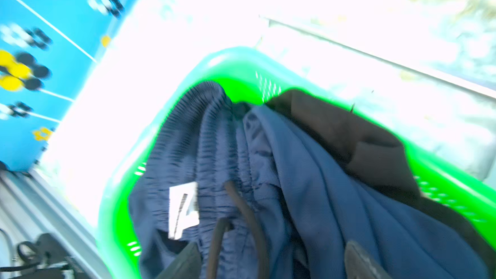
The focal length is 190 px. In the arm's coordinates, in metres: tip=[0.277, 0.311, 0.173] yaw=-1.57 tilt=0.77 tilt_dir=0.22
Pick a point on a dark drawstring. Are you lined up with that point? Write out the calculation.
Dark drawstring: at (258, 242)
Where the gripper would land if it went straight down: (276, 241)
Gap right in the picture ≈ -0.010 m
Gap up in the picture ≈ 0.000 m
Picture right, in the arm's axes = (cos(yaw), sin(yaw)) = (cos(-1.57), sin(-1.57)) = (0.001, -1.000)
Picture up, in the arm's axes = (-sin(yaw), cos(yaw)) = (1.000, 0.001)
Move = gap right × picture right + gap up × picture up = -0.010 × (0.001, -1.000) + 0.000 × (1.000, 0.001) = (0.000, 0.010) m
New position = tip + move = (0.277, 0.311) + (0.000, 0.010) = (0.277, 0.321) m
Distance to move = √(0.000² + 0.010²) = 0.010 m
Lined up (within 0.02 m)? 0.010 < 0.02, so yes
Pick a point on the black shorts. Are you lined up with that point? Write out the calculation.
Black shorts: at (352, 137)
Where the gripper would land if it went straight down: (276, 241)
Gap right in the picture ≈ 0.058 m
Gap up in the picture ≈ 0.071 m
Picture right, in the arm's axes = (cos(yaw), sin(yaw)) = (cos(-1.57), sin(-1.57)) = (0.001, -1.000)
Picture up, in the arm's axes = (-sin(yaw), cos(yaw)) = (1.000, 0.001)
Move = gap right × picture right + gap up × picture up = 0.058 × (0.001, -1.000) + 0.071 × (1.000, 0.001) = (0.071, -0.058) m
New position = tip + move = (0.277, 0.311) + (0.071, -0.058) = (0.348, 0.253) m
Distance to move = √(0.071² + (-0.058)²) = 0.092 m
Lined up (within 0.02 m)? 0.092 ≥ 0.02, so no
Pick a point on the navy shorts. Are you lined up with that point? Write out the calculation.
Navy shorts: at (352, 199)
Where the gripper would land if it went straight down: (276, 241)
Gap right in the picture ≈ 0.049 m
Gap up in the picture ≈ 0.025 m
Picture right, in the arm's axes = (cos(yaw), sin(yaw)) = (cos(-1.57), sin(-1.57)) = (0.001, -1.000)
Picture up, in the arm's axes = (-sin(yaw), cos(yaw)) = (1.000, 0.001)
Move = gap right × picture right + gap up × picture up = 0.049 × (0.001, -1.000) + 0.025 × (1.000, 0.001) = (0.025, -0.049) m
New position = tip + move = (0.277, 0.311) + (0.025, -0.049) = (0.302, 0.262) m
Distance to move = √(0.025² + (-0.049)²) = 0.055 m
Lined up (within 0.02 m)? 0.055 ≥ 0.02, so no
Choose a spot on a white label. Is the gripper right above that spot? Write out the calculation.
White label: at (184, 210)
Where the gripper would land if it went straight down: (276, 241)
Gap right in the picture ≈ -0.069 m
Gap up in the picture ≈ 0.016 m
Picture right, in the arm's axes = (cos(yaw), sin(yaw)) = (cos(-1.57), sin(-1.57)) = (0.001, -1.000)
Picture up, in the arm's axes = (-sin(yaw), cos(yaw)) = (1.000, 0.001)
Move = gap right × picture right + gap up × picture up = -0.069 × (0.001, -1.000) + 0.016 × (1.000, 0.001) = (0.016, 0.069) m
New position = tip + move = (0.277, 0.311) + (0.016, 0.069) = (0.293, 0.380) m
Distance to move = √(0.016² + 0.069²) = 0.071 m
Lined up (within 0.02 m)? 0.071 ≥ 0.02, so no
